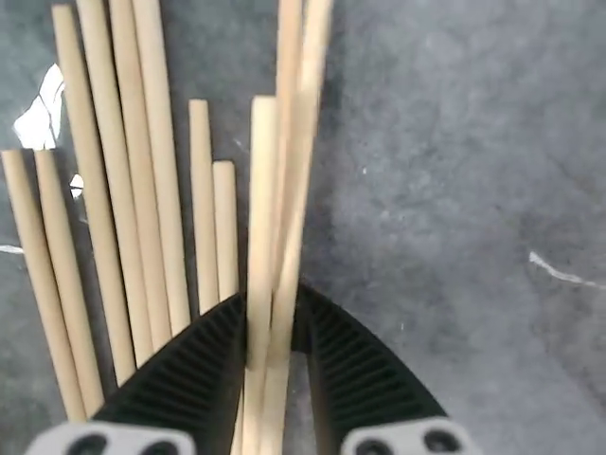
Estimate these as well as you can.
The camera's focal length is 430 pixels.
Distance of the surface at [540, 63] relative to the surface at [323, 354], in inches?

3.4 inches

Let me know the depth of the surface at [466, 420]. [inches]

5.3 inches

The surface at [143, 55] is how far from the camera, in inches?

3.8 inches

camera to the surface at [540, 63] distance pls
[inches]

4.0 inches

